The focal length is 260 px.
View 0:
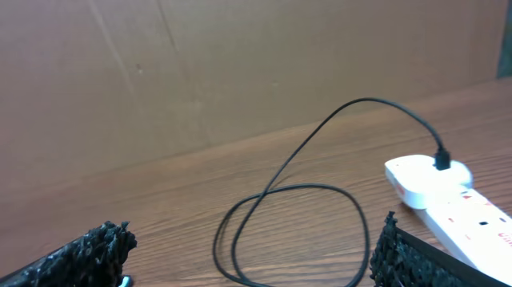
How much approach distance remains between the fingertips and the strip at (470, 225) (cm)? 12.2 cm
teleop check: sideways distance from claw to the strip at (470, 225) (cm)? right: 20.8 cm
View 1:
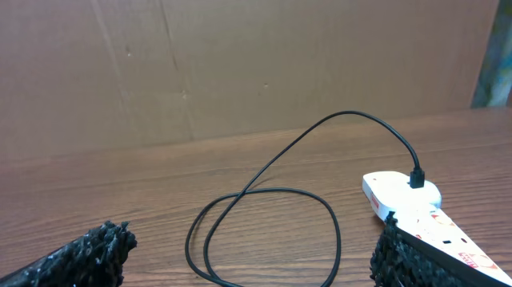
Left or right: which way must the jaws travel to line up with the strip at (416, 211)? right
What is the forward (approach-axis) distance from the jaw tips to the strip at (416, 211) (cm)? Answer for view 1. 15.5 cm
